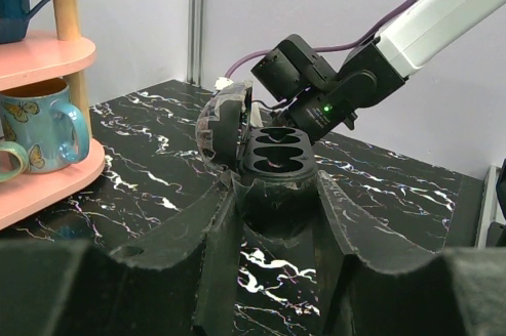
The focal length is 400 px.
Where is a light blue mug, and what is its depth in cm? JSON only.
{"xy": [39, 117], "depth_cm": 50.5}
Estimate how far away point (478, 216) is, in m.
0.627
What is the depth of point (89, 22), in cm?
75.7
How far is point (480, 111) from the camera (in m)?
0.756
